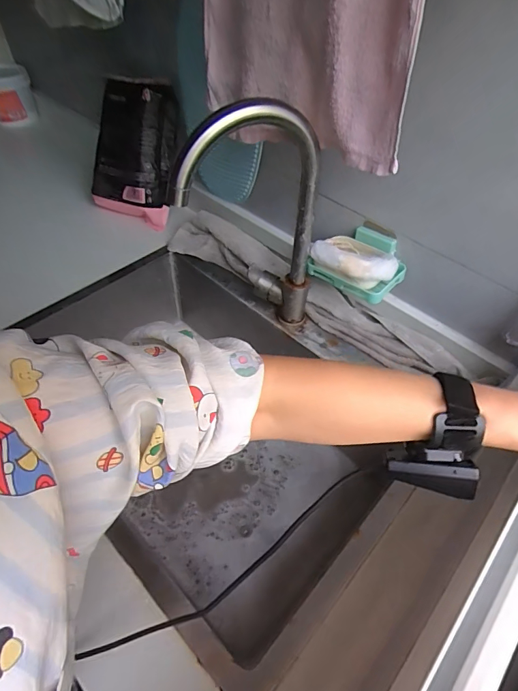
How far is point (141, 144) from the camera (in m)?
0.757
